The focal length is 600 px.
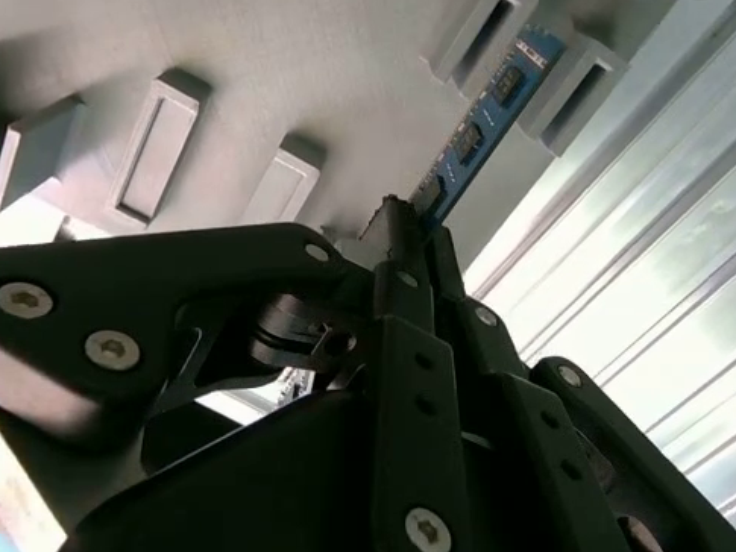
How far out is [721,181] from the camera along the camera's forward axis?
0.231 meters

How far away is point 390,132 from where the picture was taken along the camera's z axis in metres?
0.221

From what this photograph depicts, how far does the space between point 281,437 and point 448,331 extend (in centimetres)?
5.7

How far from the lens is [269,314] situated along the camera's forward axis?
4.36 inches

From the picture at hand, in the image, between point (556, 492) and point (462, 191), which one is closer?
point (556, 492)

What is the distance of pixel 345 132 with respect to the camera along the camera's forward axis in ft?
0.727

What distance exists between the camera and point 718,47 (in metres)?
0.208

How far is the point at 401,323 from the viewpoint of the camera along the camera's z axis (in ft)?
0.338

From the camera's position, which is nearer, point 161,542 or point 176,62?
point 161,542

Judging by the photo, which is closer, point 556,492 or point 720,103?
point 556,492

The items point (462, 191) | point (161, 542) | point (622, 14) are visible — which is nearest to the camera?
point (161, 542)

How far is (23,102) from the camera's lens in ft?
0.723

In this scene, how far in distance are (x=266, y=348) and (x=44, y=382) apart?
0.047 meters

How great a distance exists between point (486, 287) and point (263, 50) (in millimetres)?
131

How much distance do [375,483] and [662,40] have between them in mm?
200

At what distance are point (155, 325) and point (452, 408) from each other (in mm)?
44

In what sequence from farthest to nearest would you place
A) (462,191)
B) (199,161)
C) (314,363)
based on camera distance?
(199,161) → (462,191) → (314,363)

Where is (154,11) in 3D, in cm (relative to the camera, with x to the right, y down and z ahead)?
(-7.2, -8.9, 20.3)

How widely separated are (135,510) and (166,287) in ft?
0.123

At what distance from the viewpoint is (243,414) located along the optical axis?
0.989 feet

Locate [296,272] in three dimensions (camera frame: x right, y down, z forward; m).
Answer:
(-0.013, -0.001, 0.109)

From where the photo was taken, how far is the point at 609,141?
22.6cm

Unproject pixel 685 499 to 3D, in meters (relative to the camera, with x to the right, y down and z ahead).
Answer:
(0.053, 0.038, 0.100)
